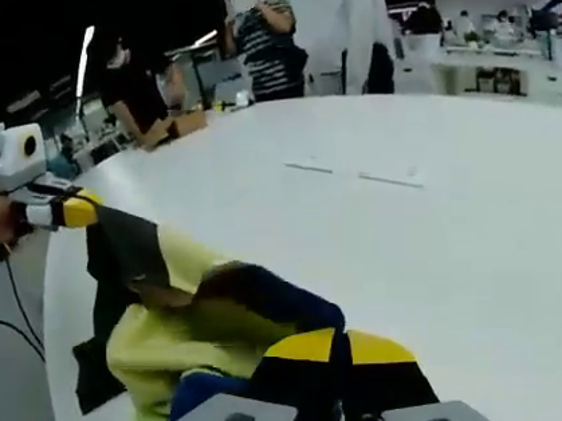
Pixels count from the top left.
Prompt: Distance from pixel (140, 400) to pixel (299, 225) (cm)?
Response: Around 28.2 centimetres.

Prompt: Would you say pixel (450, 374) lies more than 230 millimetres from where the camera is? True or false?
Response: false

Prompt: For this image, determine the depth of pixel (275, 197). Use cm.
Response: 46.3 centimetres or so.

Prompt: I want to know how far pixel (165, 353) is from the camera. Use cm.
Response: The depth is 17.0 centimetres.

